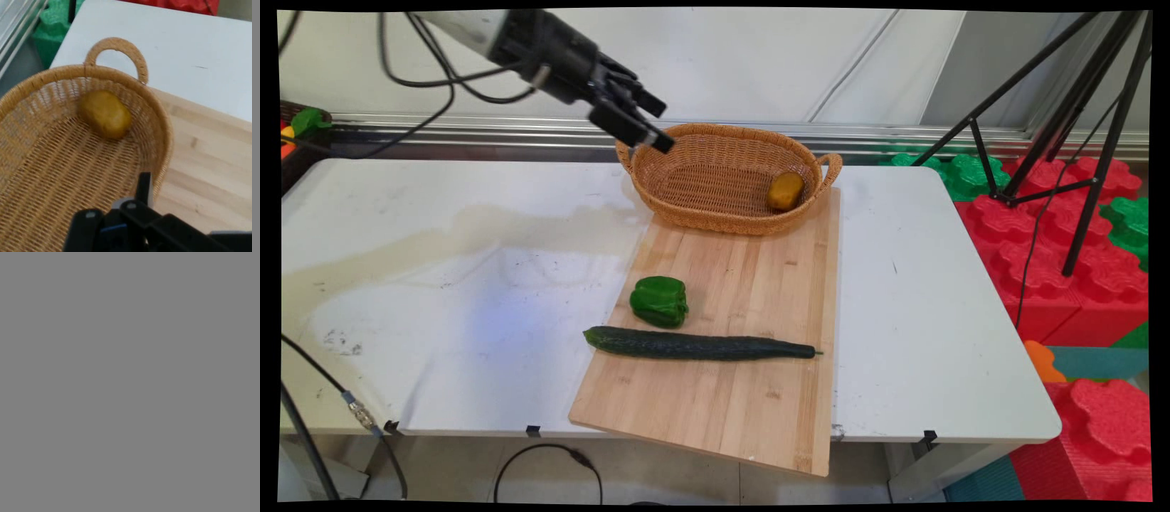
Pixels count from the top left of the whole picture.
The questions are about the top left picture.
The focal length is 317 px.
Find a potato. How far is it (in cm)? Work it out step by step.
Position in the image: (105, 114)
Edges: (85, 93), (125, 133)
Span in the image = √((125 − 85)² + (133 − 93)²) = 57 px
Real span ≈ 9.1 cm
Depth = focal length × real span ÷ span in the image = 317 × 9.1 ÷ 57 = 50.6 cm
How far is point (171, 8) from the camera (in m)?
0.838
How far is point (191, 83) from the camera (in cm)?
62.5
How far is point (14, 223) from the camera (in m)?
0.434
